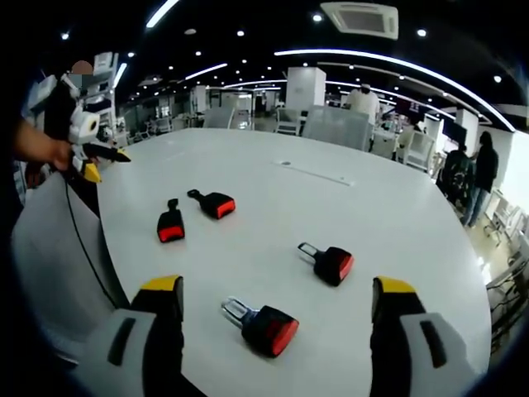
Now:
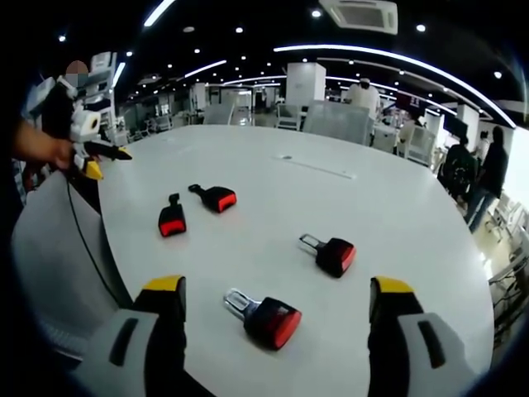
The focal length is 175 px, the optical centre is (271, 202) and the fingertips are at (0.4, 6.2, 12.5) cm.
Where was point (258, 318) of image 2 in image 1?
[256, 325]
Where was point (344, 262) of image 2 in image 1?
[341, 271]
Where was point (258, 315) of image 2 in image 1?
[256, 323]
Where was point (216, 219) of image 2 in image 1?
[214, 226]
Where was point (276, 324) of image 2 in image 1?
[274, 332]
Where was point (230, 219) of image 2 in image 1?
[228, 226]
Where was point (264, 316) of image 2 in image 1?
[261, 324]
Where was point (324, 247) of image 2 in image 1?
[322, 256]
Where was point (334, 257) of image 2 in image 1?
[332, 266]
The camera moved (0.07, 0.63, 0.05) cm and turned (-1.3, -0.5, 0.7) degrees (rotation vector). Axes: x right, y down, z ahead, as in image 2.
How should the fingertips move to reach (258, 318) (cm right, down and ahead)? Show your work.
In image 1: (256, 325)
Lens distortion: too large to triangulate
Estimated depth ~ 14.2 cm
Right of the camera ~ -1.2 cm
Down from the camera ~ 11.1 cm
From the fingertips = (right, down, depth) - fingertips = (-1.2, 11.1, 14.2) - (0.4, 6.2, 12.5) = (-1.6, 4.9, 1.7) cm
If I closed now, would that point be between the fingertips? no
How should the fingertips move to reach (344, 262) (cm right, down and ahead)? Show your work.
In image 1: (341, 271)
Lens distortion: too large to triangulate
Estimated depth ~ 20.6 cm
Right of the camera ~ 9.6 cm
Down from the camera ~ 7.8 cm
From the fingertips = (right, down, depth) - fingertips = (9.6, 7.8, 20.6) - (0.4, 6.2, 12.5) = (9.2, 1.6, 8.1) cm
If I closed now, would that point be between the fingertips? no
